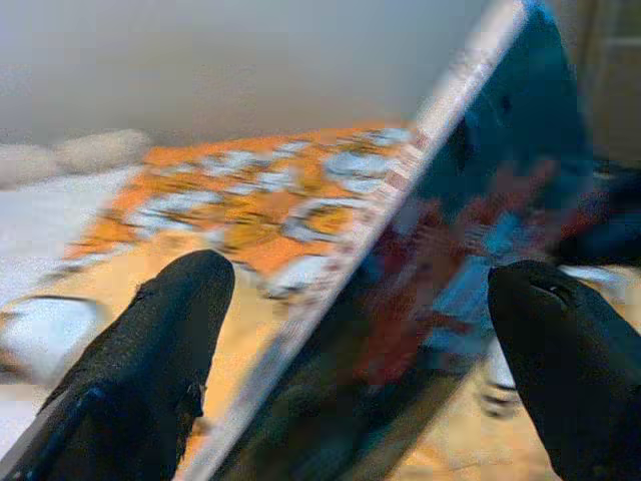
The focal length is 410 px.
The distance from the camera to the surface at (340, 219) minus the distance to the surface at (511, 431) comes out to 16 inches.
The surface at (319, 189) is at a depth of 37 inches.
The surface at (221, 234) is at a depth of 29 inches.
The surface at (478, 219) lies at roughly 5 inches from the camera.
